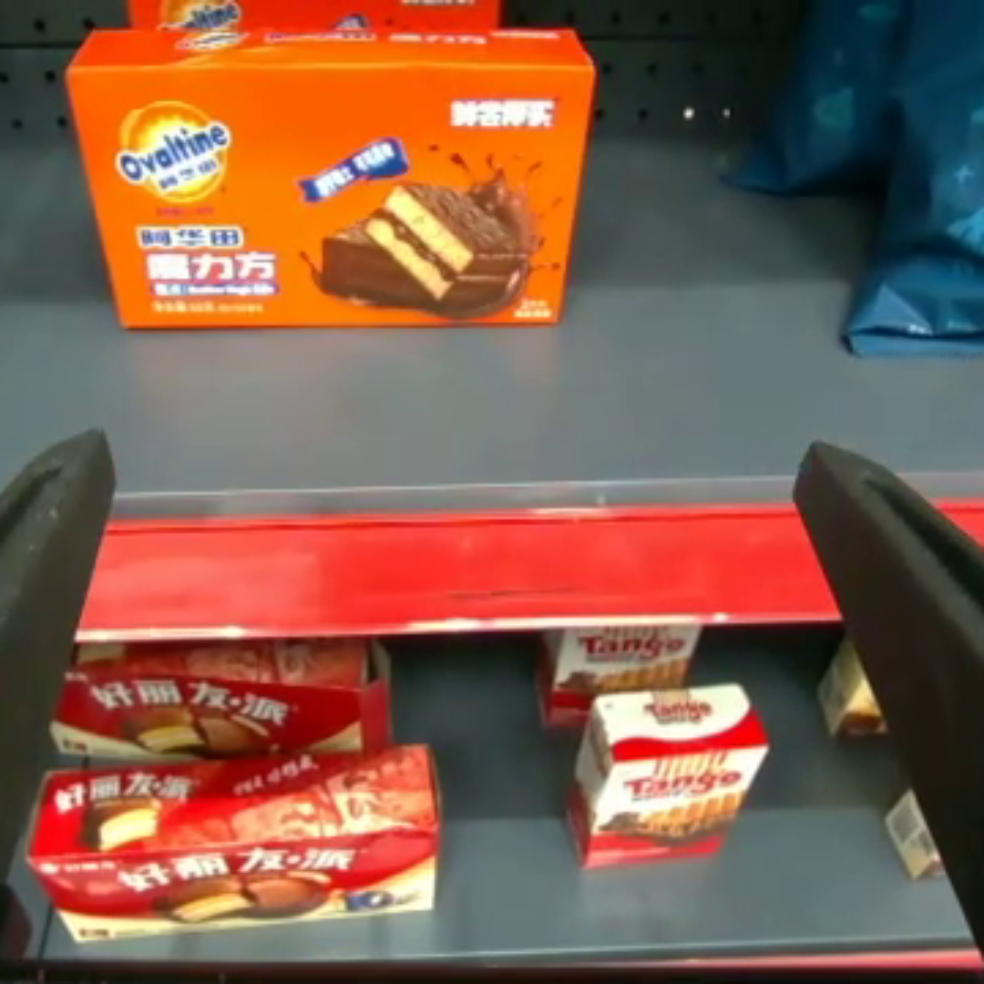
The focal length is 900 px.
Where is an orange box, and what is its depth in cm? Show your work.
Location: (332, 173)
Opposite edges: (88, 179), (578, 179)
Span in the image = 578 - 88 = 490 px
Physical span ≈ 18.8 cm
Distance = focal length * physical span / span in the image = 900 * 18.8 / 490 = 34.5 cm
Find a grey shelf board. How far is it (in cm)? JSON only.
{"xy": [660, 400], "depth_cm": 34.6}
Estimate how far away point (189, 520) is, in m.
0.295
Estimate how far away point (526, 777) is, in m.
0.688
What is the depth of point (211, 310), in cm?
37.8
